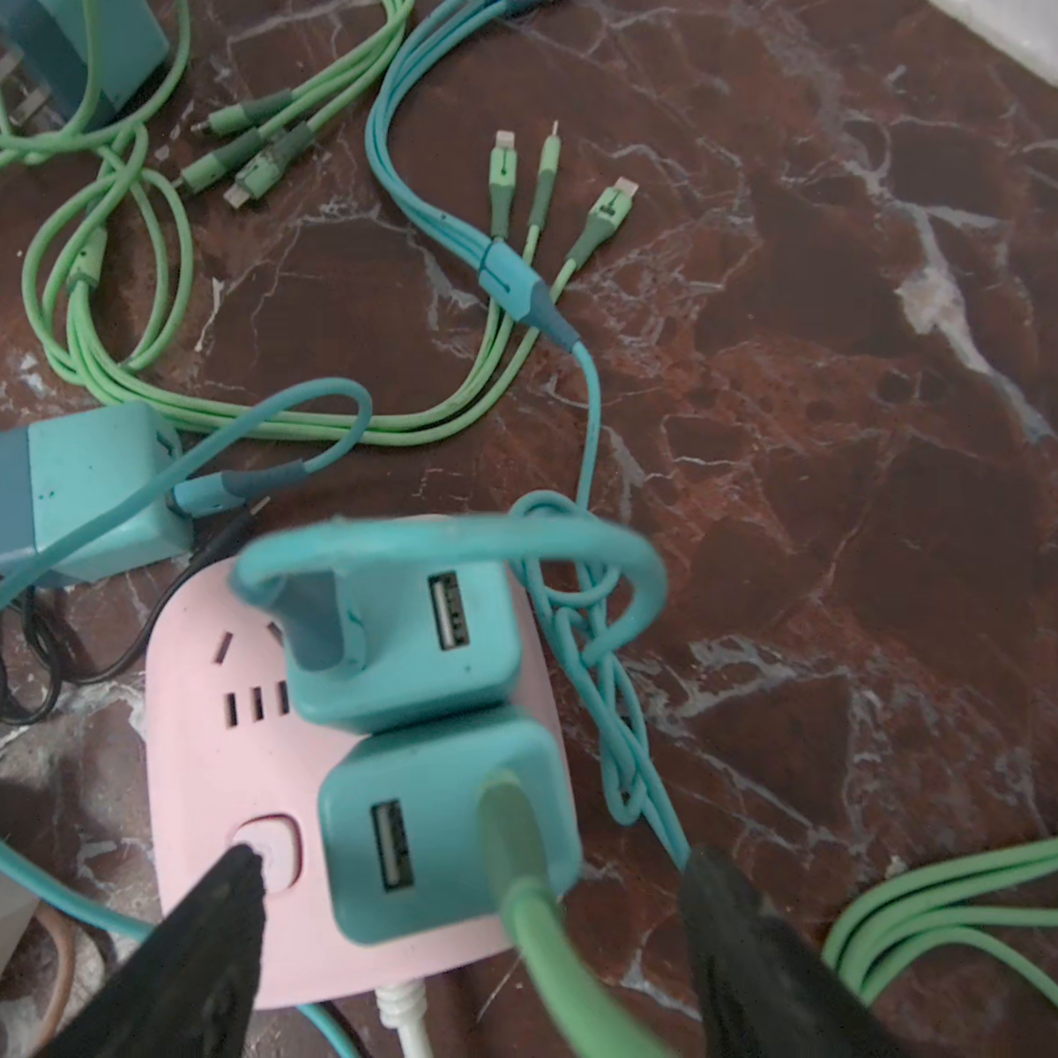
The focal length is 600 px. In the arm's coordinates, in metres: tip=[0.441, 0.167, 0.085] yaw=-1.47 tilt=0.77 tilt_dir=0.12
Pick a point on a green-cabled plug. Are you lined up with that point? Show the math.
Green-cabled plug: at (435, 788)
Where the gripper would land if lowered vertically: (457, 872)
Error right in the picture ≈ -0.003 m
Error up in the picture ≈ 0.011 m
Picture right, in the arm's axes = (cos(yaw), sin(yaw)) = (cos(-1.47), sin(-1.47)) = (0.101, -0.995)
Picture up, in the arm's axes = (-sin(yaw), cos(yaw)) = (0.995, 0.101)
Move = error right * picture right + error up * picture up = -0.003 * (0.101, -0.995) + 0.011 * (0.995, 0.101) = (0.011, 0.004) m
Goal = tip + move = (0.441, 0.167) + (0.011, 0.004) = (0.452, 0.171) m
Length of the move = sqrt(0.011^2 + 0.004^2) = 0.012 m
Lined up (within 0.02 m)? 0.012 < 0.02, so yes
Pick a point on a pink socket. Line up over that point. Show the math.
Pink socket: at (189, 778)
Where the gripper would land if lowered vertically: (457, 872)
Error right in the picture ≈ -0.064 m
Error up in the picture ≈ 0.010 m
Picture right, in the arm's axes = (cos(yaw), sin(yaw)) = (cos(-1.47), sin(-1.47)) = (0.101, -0.995)
Picture up, in the arm's axes = (-sin(yaw), cos(yaw)) = (0.995, 0.101)
Move = error right * picture right + error up * picture up = -0.064 * (0.101, -0.995) + 0.010 * (0.995, 0.101) = (0.003, 0.065) m
Goal = tip + move = (0.441, 0.167) + (0.003, 0.065) = (0.444, 0.232) m
Length of the move = sqrt(0.003^2 + 0.065^2) = 0.065 m
Already lined up (within 0.02 m)? 0.065 >= 0.02, so no
